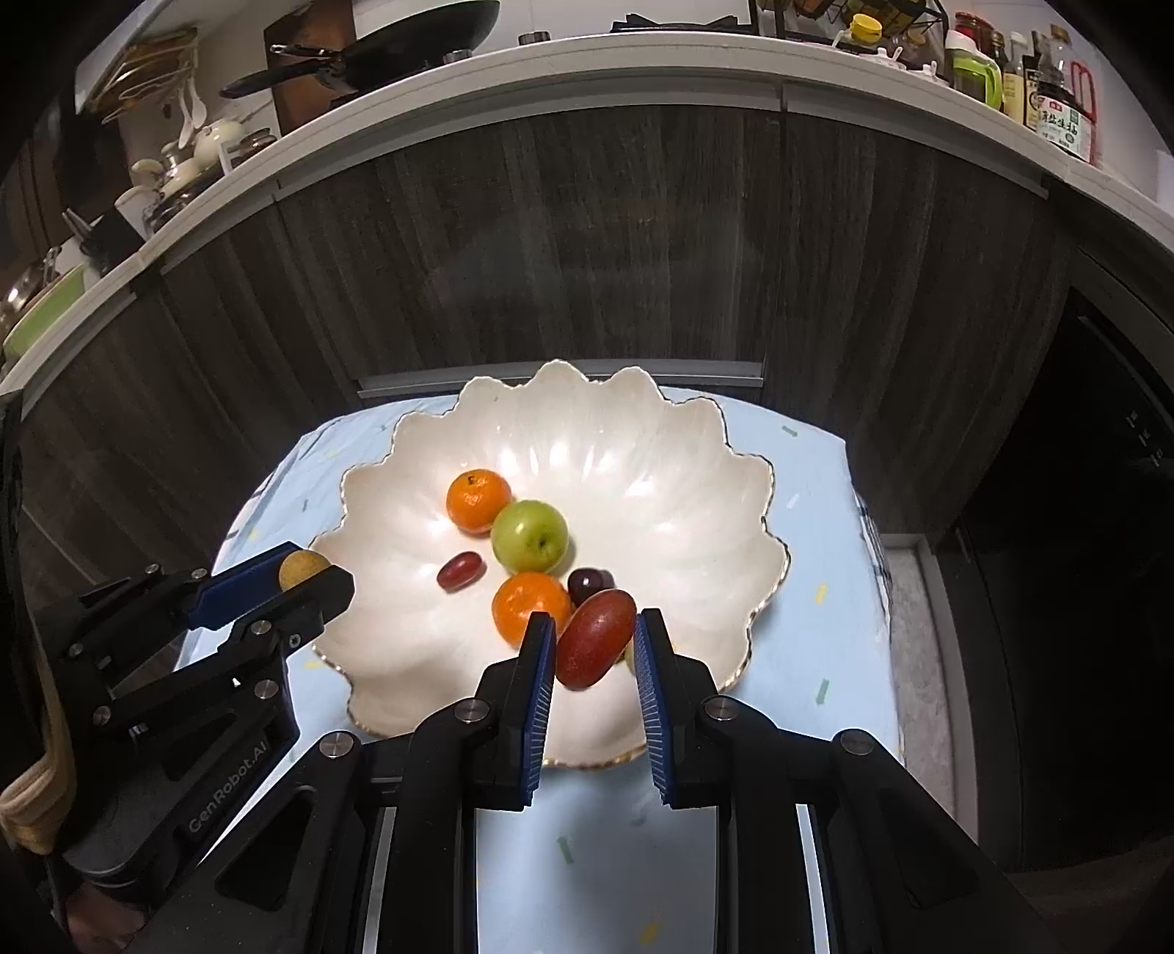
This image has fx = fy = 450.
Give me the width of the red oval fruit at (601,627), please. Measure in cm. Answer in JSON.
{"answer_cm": 1.7}

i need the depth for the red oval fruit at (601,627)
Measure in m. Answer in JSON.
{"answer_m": 0.118}

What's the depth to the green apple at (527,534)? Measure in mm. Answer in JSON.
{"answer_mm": 271}

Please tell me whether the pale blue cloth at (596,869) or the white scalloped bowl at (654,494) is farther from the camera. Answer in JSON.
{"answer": "white scalloped bowl"}

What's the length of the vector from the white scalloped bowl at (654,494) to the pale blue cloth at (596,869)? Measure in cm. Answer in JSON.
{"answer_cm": 24.6}

